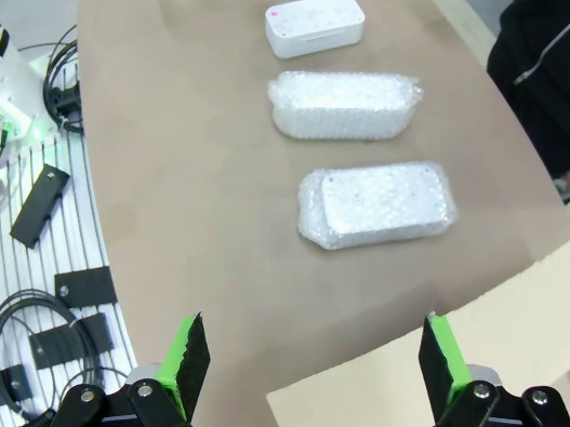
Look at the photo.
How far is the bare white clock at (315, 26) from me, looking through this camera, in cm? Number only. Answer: 50
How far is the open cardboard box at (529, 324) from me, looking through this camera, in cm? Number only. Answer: 30
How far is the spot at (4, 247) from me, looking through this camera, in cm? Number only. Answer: 60
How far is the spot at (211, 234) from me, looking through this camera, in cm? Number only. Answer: 45
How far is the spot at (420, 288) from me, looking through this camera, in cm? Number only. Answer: 43
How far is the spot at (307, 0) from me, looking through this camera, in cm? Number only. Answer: 51
